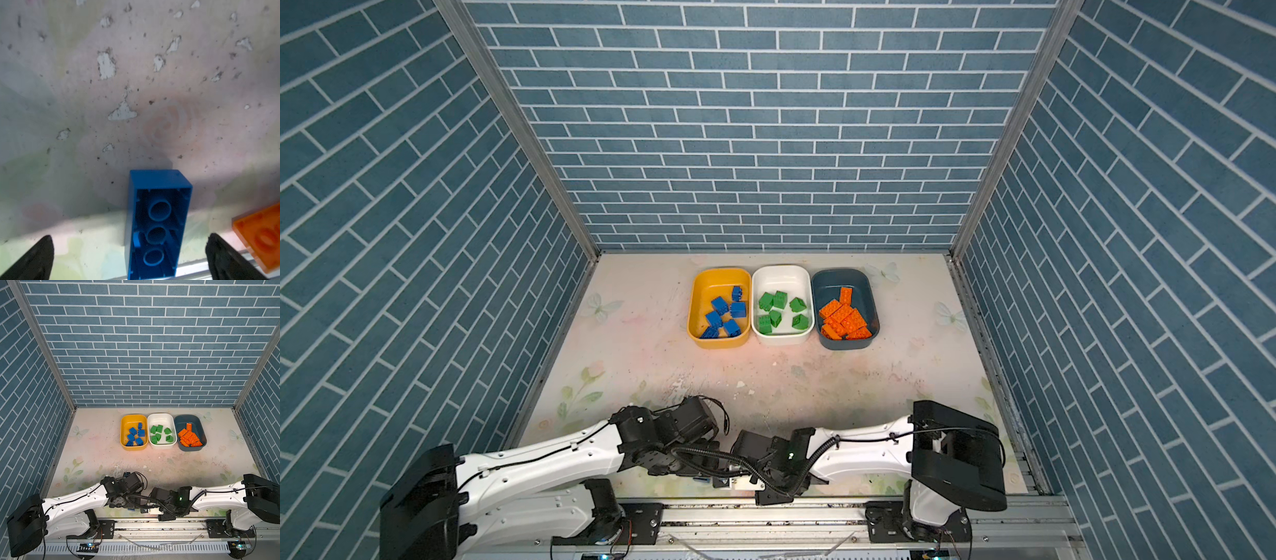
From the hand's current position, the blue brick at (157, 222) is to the right.
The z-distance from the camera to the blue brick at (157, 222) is 10 cm.
